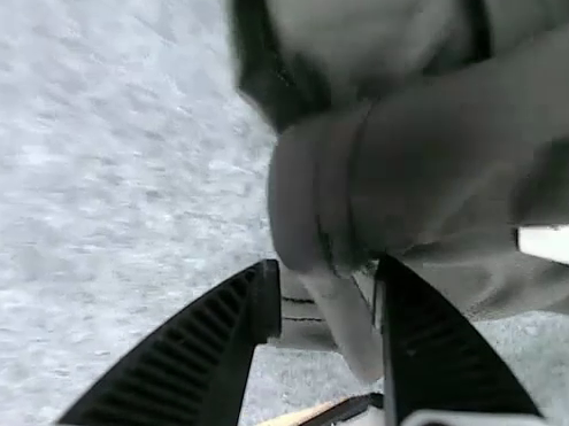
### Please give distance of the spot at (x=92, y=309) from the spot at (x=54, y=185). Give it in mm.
~49 mm

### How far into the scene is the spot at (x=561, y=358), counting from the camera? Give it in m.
~0.20 m

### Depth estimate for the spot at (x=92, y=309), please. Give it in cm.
~18 cm

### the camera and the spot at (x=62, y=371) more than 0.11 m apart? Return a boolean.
true

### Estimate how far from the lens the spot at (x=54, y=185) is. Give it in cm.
~15 cm

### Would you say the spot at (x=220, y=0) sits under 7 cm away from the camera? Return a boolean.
false

